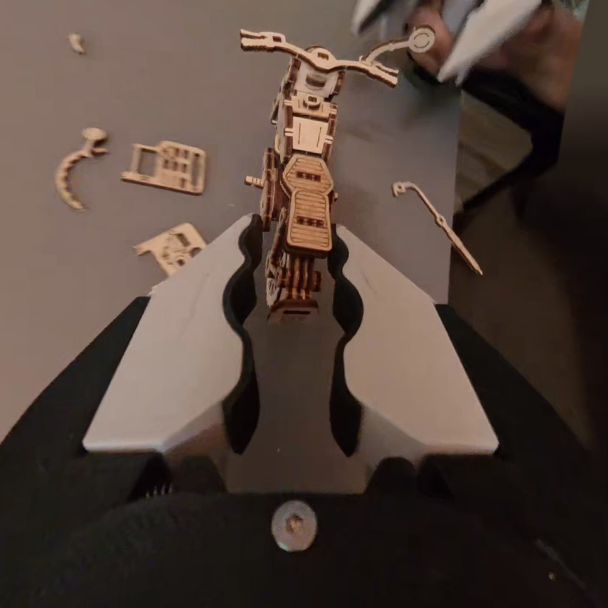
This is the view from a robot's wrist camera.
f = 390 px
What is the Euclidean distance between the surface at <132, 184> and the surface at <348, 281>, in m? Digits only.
0.134
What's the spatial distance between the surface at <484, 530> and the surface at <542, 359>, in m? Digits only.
0.208
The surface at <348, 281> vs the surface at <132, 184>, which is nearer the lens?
surface at <348, 281>
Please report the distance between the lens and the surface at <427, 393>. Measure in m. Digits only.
0.075
